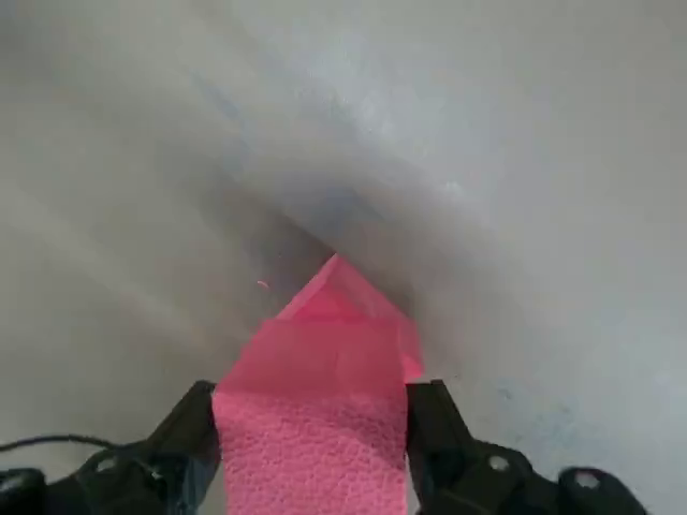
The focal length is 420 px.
<question>I'd like the distance from the camera to the block at (322, 364). Answer in a sentence.</question>
<answer>Measured from the camera, the block at (322, 364) is 13.2 cm away.</answer>
<question>I'd like the distance from the camera to the spot at (28, 116). Answer in a sentence.</question>
<answer>Measured from the camera, the spot at (28, 116) is 22.7 cm away.</answer>
<question>I'd like the distance from the camera to the spot at (520, 255). Answer in a sentence.</question>
<answer>Measured from the camera, the spot at (520, 255) is 23.5 cm away.</answer>
